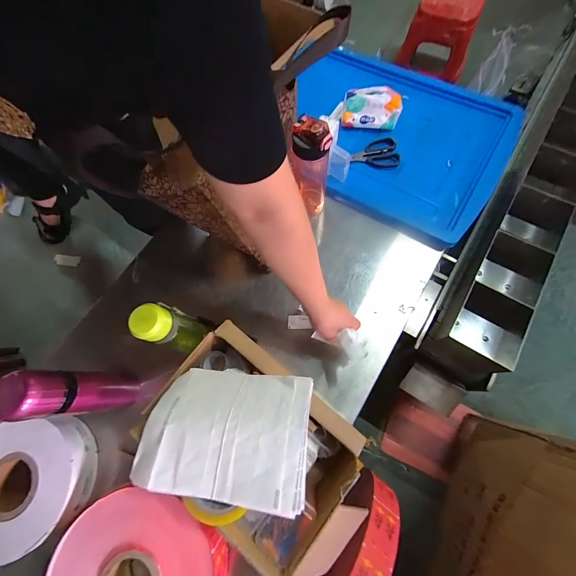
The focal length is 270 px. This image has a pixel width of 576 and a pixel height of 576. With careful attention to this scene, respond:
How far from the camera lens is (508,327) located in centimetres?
62.5

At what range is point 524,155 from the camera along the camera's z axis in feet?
2.558

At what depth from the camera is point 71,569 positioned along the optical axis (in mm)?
415

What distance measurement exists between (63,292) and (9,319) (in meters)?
0.199

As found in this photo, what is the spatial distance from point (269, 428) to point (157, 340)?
206 mm

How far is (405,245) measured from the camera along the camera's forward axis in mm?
668

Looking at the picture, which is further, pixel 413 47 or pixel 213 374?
pixel 413 47

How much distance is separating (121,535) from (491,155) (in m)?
1.075

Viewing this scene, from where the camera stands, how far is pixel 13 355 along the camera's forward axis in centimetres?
97.8

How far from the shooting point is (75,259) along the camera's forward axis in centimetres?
113.0

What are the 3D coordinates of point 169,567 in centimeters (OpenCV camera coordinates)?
(-17.6, 41.5, 40.7)

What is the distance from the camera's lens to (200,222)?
1.594ft

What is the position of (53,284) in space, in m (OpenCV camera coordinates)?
(-0.964, -0.014, 1.125)

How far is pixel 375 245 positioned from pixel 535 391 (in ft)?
2.667

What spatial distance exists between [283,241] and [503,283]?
653 mm

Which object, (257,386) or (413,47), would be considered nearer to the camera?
(257,386)

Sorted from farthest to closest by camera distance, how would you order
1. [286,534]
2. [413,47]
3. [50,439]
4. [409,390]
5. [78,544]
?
[413,47] > [409,390] > [50,439] > [78,544] > [286,534]

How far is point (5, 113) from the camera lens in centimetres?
21.3

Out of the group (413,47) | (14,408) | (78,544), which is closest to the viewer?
(14,408)

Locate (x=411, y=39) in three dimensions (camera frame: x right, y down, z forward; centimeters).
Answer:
(62.0, -125.2, 137.8)

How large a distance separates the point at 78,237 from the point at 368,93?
121.8 centimetres

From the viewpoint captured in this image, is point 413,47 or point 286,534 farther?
point 413,47

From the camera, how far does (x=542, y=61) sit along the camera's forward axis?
54.19 inches
